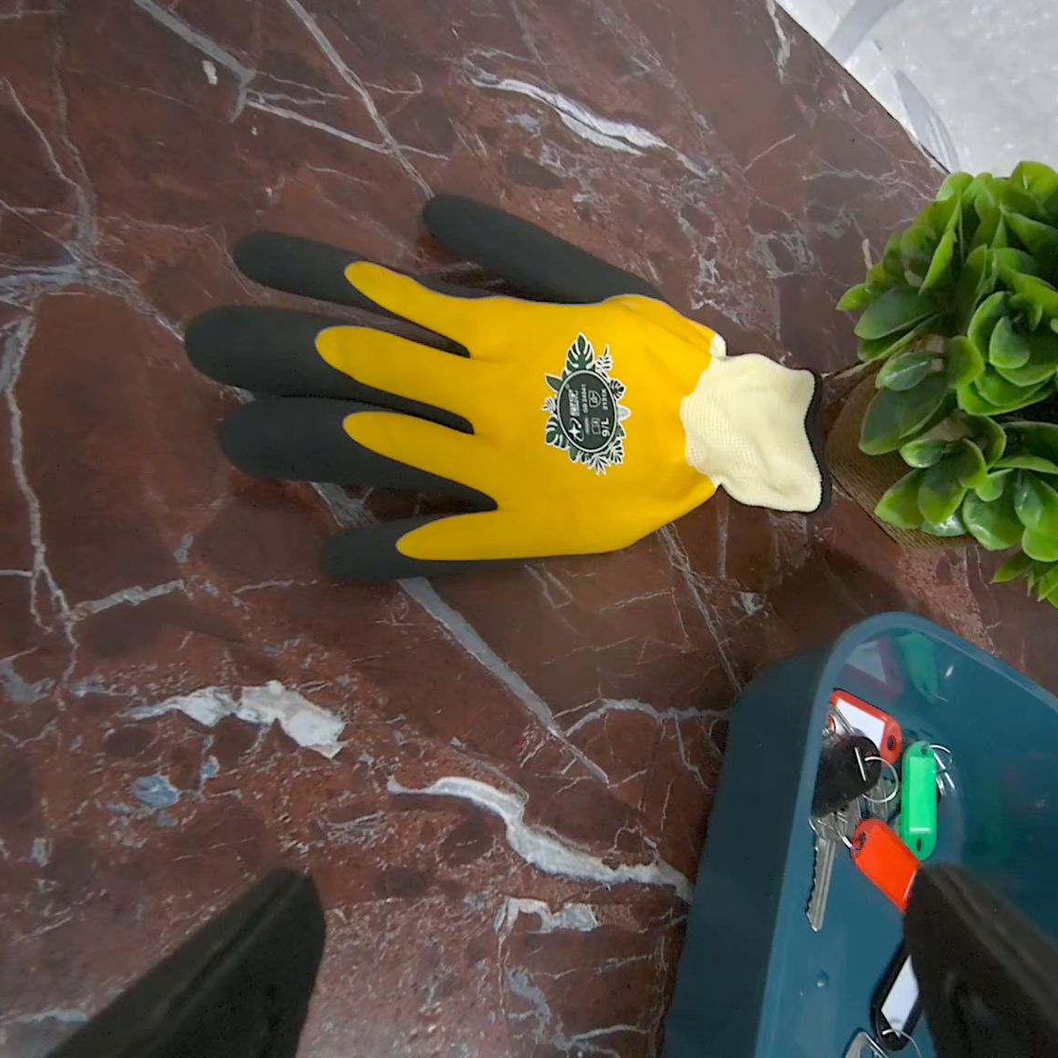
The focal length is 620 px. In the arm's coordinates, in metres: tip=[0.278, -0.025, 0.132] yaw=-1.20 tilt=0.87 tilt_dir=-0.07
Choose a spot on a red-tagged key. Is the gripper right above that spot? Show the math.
Red-tagged key: pixel (888, 864)
Spot straight below the gripper: (440, 823)
Gap right in the picture ≈ 0.193 m
Gap up in the picture ≈ -0.026 m
Picture right, in the arm's axes = (cos(yaw), sin(yaw)) = (cos(-1.20), sin(-1.20)) = (0.362, -0.932)
Picture up, in the arm's axes = (-sin(yaw), cos(yaw)) = (0.932, 0.362)
Move = gap right · picture right + gap up · picture up = 0.193 · (0.362, -0.932) + (-0.026) · (0.932, 0.362) = (0.046, -0.189) m
Target = tip + move = (0.278, -0.025) + (0.046, -0.189) = (0.324, -0.214) m
Distance to move = √(0.046² + (-0.189)²) = 0.195 m
Lined up (within 0.02 m)? 0.195 ≥ 0.02, so no
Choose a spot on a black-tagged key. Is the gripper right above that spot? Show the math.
Black-tagged key: pixel (851, 764)
Spot straight below the gripper: (440, 823)
Gap right in the picture ≈ 0.176 m
Gap up in the picture ≈ 0.013 m
Picture right, in the arm's axes = (cos(yaw), sin(yaw)) = (cos(-1.20), sin(-1.20)) = (0.362, -0.932)
Picture up, in the arm's axes = (-sin(yaw), cos(yaw)) = (0.932, 0.362)
Move = gap right · picture right + gap up · picture up = 0.176 · (0.362, -0.932) + 0.013 · (0.932, 0.362) = (0.076, -0.159) m
Target = tip + move = (0.278, -0.025) + (0.076, -0.159) = (0.354, -0.184) m
Distance to move = √(0.076² + (-0.159)²) = 0.176 m
Lined up (within 0.02 m)? 0.176 ≥ 0.02, so no
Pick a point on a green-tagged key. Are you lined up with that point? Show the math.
Green-tagged key: pixel (919, 768)
Spot straight below the gripper: (440, 823)
Gap right in the picture ≈ 0.215 m
Gap up in the picture ≈ 0.012 m
Picture right, in the arm's axes = (cos(yaw), sin(yaw)) = (cos(-1.20), sin(-1.20)) = (0.362, -0.932)
Picture up, in the arm's axes = (-sin(yaw), cos(yaw)) = (0.932, 0.362)
Move = gap right · picture right + gap up · picture up = 0.215 · (0.362, -0.932) + 0.012 · (0.932, 0.362) = (0.089, -0.196) m
Target = tip + move = (0.278, -0.025) + (0.089, -0.196) = (0.367, -0.221) m
Distance to move = √(0.089² + (-0.196)²) = 0.215 m
Lined up (within 0.02 m)? 0.215 ≥ 0.02, so no
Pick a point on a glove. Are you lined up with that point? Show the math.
Glove: pixel (581, 411)
Spot straight below the gripper: (440, 823)
Gap right in the picture ≈ 0.037 m
Gap up in the picture ≈ 0.133 m
Picture right, in the arm's axes = (cos(yaw), sin(yaw)) = (cos(-1.20), sin(-1.20)) = (0.362, -0.932)
Picture up, in the arm's axes = (-sin(yaw), cos(yaw)) = (0.932, 0.362)
Move = gap right · picture right + gap up · picture up = 0.037 · (0.362, -0.932) + 0.133 · (0.932, 0.362) = (0.137, 0.014) m
Target = tip + move = (0.278, -0.025) + (0.137, 0.014) = (0.415, -0.011) m
Distance to move = √(0.137² + 0.014²) = 0.138 m
Lined up (within 0.02 m)? 0.138 ≥ 0.02, so no
